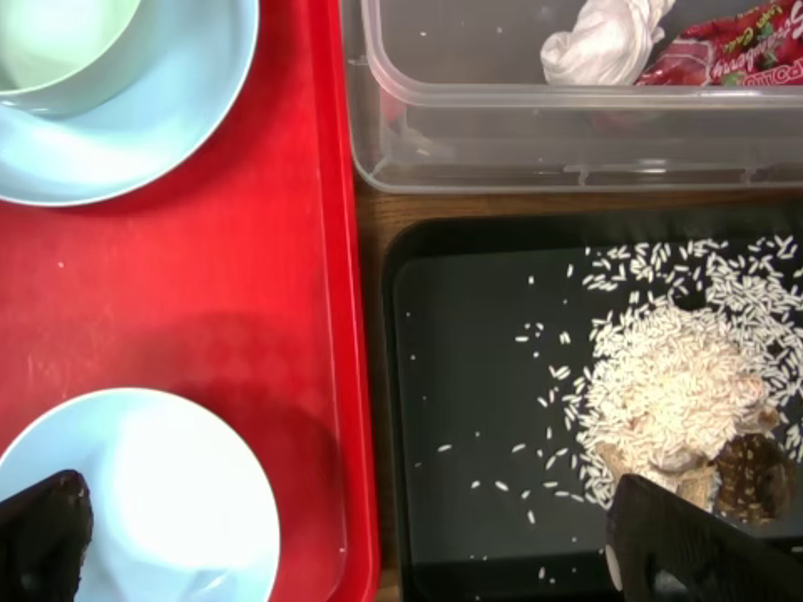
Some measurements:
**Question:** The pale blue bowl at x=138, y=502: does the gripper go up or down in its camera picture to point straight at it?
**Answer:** Down

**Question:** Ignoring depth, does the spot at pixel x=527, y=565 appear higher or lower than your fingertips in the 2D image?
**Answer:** Lower

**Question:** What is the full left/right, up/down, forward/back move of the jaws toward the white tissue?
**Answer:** 114 millimeters to the right / 76 millimeters up / 197 millimeters forward

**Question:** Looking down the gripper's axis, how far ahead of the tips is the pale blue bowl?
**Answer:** 114 millimeters

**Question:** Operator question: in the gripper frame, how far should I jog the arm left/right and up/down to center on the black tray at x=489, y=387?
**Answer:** 66 millimeters to the right / 76 millimeters down

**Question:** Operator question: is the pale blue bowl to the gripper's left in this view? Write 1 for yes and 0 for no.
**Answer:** 1

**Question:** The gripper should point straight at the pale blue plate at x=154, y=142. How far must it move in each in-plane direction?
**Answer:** 98 millimeters to the left / 30 millimeters up

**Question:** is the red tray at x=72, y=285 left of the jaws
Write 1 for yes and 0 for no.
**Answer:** 1

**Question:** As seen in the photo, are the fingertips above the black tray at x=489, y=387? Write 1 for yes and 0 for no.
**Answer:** 0

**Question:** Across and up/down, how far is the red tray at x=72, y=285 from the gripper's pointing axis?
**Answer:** 135 millimeters to the left / 31 millimeters down

